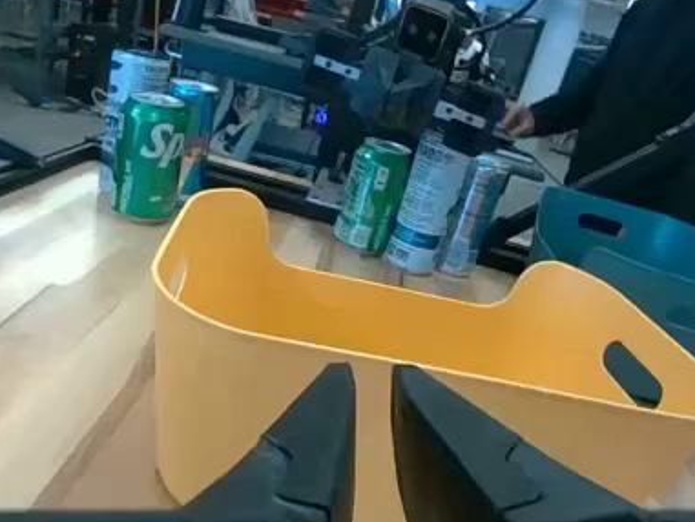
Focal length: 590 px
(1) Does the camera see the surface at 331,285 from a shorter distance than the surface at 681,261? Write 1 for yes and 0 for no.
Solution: 1
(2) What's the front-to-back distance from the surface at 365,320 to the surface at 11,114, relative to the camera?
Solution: 341.4 cm.
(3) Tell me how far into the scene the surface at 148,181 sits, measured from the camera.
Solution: 57.5 cm.
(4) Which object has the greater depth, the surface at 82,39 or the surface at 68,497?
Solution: The surface at 82,39.
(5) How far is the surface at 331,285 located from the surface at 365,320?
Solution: 3.5 cm.
